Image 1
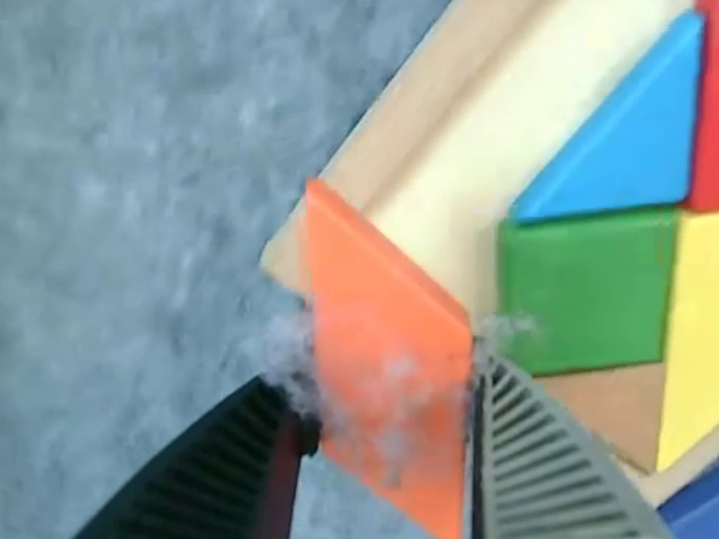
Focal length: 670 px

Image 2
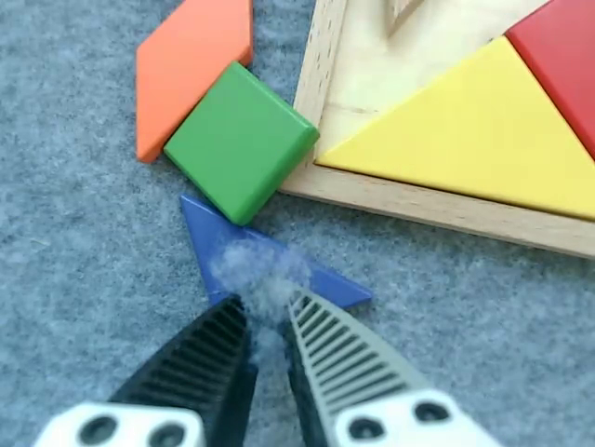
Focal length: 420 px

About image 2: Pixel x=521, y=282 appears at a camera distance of 12.8 cm.
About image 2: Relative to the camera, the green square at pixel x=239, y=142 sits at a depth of 12.0 cm.
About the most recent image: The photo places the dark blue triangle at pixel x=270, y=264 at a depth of 11.8 cm.
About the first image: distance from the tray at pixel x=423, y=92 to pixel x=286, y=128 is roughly 2.8 cm
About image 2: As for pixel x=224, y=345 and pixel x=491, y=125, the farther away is pixel x=491, y=125.
